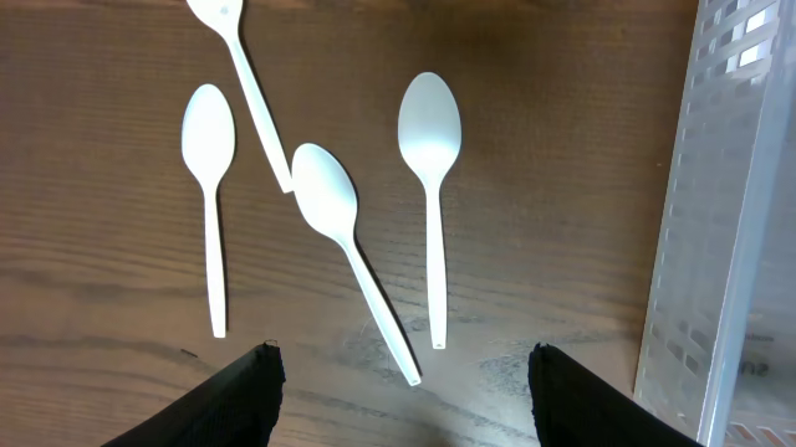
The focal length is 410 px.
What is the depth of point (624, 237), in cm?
23.4
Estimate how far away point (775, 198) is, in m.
0.22
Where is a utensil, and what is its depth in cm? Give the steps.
Pixel: (429, 122)
Endpoints: (429, 72), (429, 319)
Apparent size = 319 - 72 = 247 px
True size ≈ 15.2 cm
Distance from the camera = focal length · true size / apparent size = 410 · 15.2 / 247 = 25.2 cm
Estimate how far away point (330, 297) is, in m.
0.27
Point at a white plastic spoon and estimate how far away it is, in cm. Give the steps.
Pixel: (208, 124)
Endpoints: (208, 85), (208, 298)
Apparent size = 298 - 85 = 213 px
True size ≈ 14.3 cm
Distance from the camera = focal length · true size / apparent size = 410 · 14.3 / 213 = 27.5 cm
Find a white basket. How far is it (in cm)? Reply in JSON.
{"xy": [723, 291], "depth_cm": 15.3}
